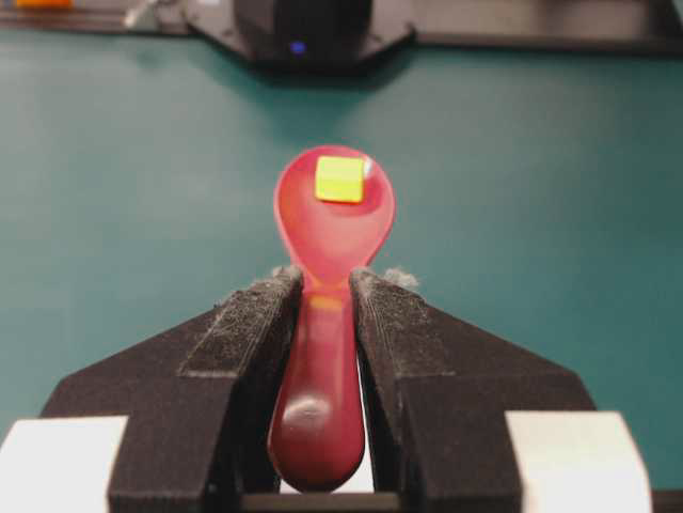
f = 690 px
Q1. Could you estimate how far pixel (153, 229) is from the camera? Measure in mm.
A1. 455 millimeters

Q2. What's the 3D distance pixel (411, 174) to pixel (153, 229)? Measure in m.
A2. 0.189 meters

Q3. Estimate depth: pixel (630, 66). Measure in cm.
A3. 64.0 centimeters

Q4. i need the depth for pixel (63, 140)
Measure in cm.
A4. 51.3 centimeters

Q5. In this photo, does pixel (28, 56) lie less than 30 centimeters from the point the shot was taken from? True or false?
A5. false

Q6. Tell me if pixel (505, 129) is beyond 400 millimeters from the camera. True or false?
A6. true

